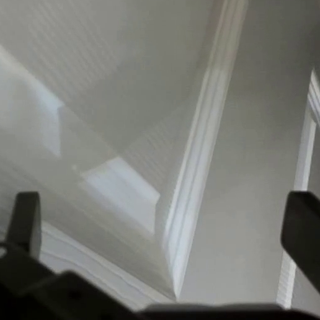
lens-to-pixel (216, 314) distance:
9.8cm
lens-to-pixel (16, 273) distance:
10.1cm
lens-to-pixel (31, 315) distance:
9.0cm
